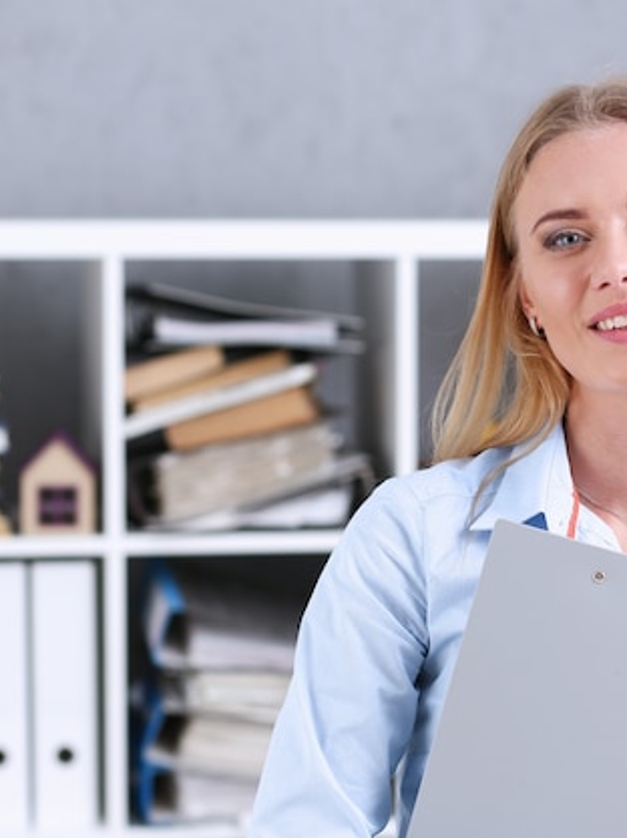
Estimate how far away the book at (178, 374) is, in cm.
213.9
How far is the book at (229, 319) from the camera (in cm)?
214.6
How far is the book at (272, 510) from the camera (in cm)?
217.8
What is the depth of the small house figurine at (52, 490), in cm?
213.7
